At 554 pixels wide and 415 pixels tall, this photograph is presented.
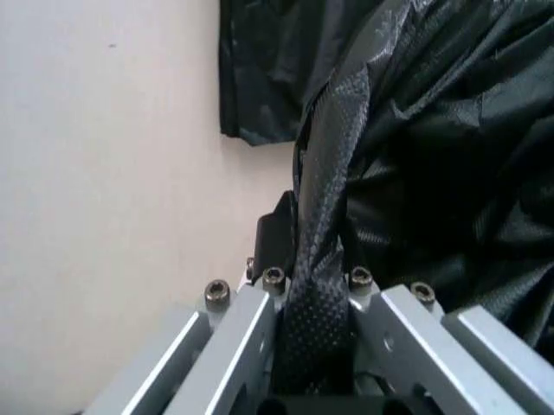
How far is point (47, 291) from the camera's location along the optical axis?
0.42 metres

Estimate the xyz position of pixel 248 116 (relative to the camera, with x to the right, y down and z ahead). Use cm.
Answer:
(-3.6, -10.3, 41.1)

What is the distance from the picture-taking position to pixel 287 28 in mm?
391

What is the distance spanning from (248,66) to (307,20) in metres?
0.09

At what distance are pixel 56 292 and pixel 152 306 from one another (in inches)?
5.44

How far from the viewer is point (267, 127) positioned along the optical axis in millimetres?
420

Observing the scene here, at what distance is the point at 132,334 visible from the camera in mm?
478

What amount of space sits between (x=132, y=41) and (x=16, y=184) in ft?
0.70

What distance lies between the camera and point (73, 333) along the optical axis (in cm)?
45.0

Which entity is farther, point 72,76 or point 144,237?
point 144,237

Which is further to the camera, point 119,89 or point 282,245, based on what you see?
point 119,89

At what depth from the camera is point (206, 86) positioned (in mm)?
411

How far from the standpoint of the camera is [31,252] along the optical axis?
0.40 m

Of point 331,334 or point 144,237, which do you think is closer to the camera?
point 331,334

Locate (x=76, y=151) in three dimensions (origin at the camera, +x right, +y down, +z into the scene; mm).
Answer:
(-273, -61, 387)

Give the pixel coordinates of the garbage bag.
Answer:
(415,173)

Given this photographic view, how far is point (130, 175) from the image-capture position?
1.358 ft

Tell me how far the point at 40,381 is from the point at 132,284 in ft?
0.62
